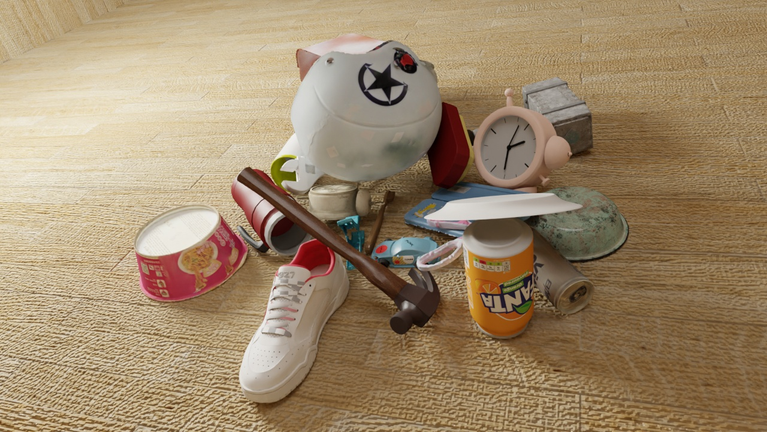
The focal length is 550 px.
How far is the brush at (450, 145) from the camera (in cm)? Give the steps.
Edges: (457, 108), (434, 185)
Real span parallel to the image plane ≈ 13.7 cm
Apparent span = √((457 - 434)² + (185 - 108)²) = 80 px
Depth = focal length × real span / apparent span = 550 × 13.7 / 80 = 94.2 cm
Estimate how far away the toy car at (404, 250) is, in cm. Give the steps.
Edges: (374, 249), (436, 247)
Real span parallel to the image plane ≈ 9.4 cm
Apparent span = √((436 - 374)² + (249 - 247)²) = 62 px
Depth = focal length × real span / apparent span = 550 × 9.4 / 62 = 83.4 cm
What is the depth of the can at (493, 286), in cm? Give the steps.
Edges: (500, 218), (501, 338)
Real span parallel to the image plane ≈ 14.4 cm
Apparent span = √((501 - 500)² + (338 - 218)²) = 120 px
Depth = focal length × real span / apparent span = 550 × 14.4 / 120 = 66.0 cm
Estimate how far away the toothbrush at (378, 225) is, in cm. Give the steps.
Edges: (392, 190), (365, 254)
Real span parallel to the image plane ≈ 11.4 cm
Apparent span = √((392 - 365)² + (254 - 190)²) = 69 px
Depth = focal length × real span / apparent span = 550 × 11.4 / 69 = 90.9 cm
